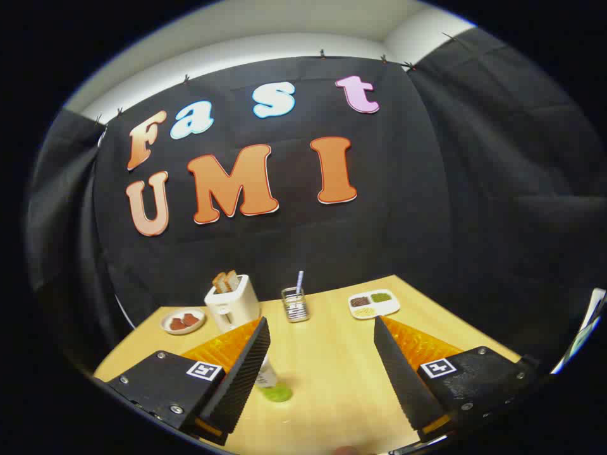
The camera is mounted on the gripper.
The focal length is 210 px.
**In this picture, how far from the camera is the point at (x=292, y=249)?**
Approximately 770 mm.

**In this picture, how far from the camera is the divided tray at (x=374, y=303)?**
Approximately 538 mm.

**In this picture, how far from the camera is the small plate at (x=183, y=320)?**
Approximately 641 mm.

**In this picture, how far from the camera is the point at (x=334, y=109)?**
Approximately 693 mm.

